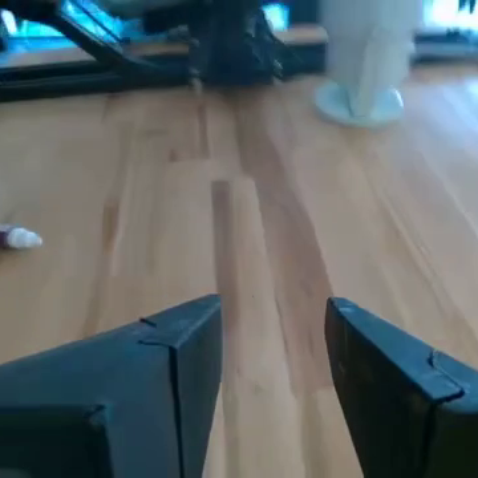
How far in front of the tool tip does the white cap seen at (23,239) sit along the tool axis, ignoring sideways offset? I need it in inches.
Approx. 9.8 inches
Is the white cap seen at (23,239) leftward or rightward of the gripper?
Left
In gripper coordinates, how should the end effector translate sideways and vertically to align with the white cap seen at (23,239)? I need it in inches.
7.8 inches to the left; 2.9 inches down
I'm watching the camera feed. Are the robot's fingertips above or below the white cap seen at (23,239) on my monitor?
Below
